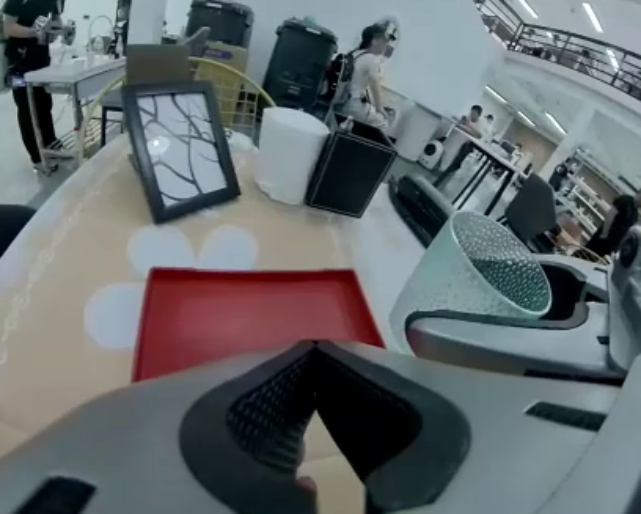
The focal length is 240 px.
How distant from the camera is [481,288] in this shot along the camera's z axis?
9.9 centimetres

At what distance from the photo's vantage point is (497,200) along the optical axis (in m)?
1.827

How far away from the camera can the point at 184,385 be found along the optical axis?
0.068 m

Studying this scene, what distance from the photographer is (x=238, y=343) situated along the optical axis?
17.7 cm

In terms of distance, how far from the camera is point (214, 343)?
0.557ft

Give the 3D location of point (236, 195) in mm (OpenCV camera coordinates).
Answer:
(-105, -76, 278)

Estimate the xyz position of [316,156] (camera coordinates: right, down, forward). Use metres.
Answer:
(-0.004, -0.126, 0.279)

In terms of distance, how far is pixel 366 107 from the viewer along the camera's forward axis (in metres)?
1.817

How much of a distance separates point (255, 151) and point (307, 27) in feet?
6.936

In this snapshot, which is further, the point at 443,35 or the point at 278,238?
the point at 443,35

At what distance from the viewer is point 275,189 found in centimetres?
30.0

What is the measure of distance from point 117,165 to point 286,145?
23.8 centimetres

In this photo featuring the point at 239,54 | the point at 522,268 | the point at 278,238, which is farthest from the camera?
the point at 239,54

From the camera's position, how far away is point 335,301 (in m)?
0.234

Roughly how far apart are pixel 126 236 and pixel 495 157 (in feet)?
7.037

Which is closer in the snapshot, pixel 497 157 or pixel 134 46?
pixel 134 46

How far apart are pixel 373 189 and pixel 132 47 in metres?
0.345

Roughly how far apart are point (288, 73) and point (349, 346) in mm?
2440

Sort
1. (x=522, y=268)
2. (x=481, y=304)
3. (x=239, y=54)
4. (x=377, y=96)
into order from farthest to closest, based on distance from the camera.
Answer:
(x=377, y=96)
(x=239, y=54)
(x=522, y=268)
(x=481, y=304)

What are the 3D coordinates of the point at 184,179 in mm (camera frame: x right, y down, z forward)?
(-149, -82, 228)

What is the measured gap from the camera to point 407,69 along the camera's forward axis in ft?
7.737

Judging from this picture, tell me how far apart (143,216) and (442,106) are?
3.810 m

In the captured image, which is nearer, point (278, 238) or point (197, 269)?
point (197, 269)
